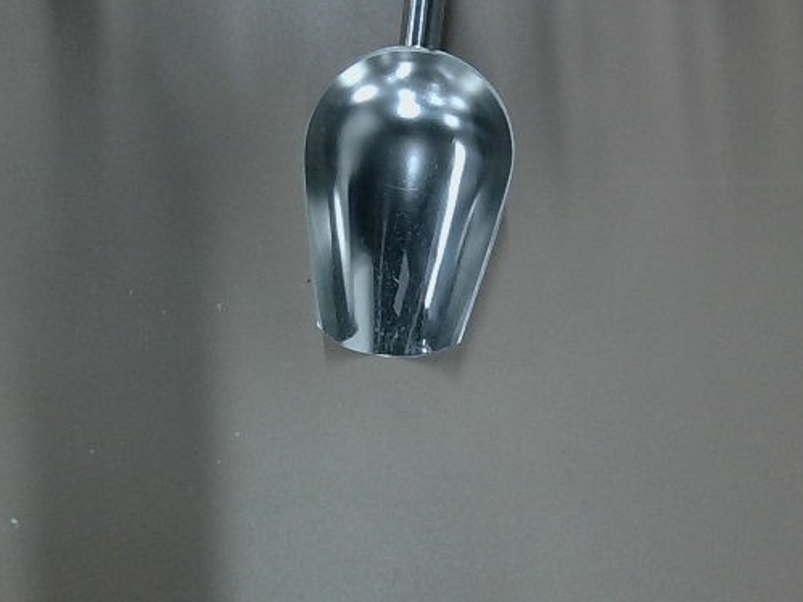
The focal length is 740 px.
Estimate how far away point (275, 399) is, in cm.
36.9
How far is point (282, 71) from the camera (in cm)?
37.6
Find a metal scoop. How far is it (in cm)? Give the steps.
Position in the image: (407, 136)
Edge pixels: (312, 115), (506, 115)
Apparent size = 506 - 312 = 194 px
Physical size ≈ 8.8 cm
Distance = focal length * physical size / apparent size = 740 * 8.8 / 194 = 33.6 cm
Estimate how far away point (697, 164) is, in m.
0.390
